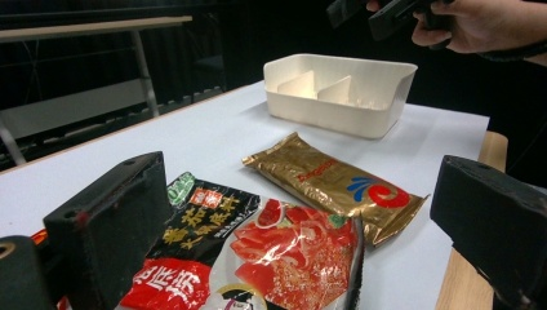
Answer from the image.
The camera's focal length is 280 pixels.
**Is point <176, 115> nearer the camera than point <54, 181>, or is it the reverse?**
point <54, 181>

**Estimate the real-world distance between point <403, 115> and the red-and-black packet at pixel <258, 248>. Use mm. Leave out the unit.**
425

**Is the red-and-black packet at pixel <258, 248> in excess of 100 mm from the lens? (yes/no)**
Yes

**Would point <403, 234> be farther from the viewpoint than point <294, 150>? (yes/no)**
No

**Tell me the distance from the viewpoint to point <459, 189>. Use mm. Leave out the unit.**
80

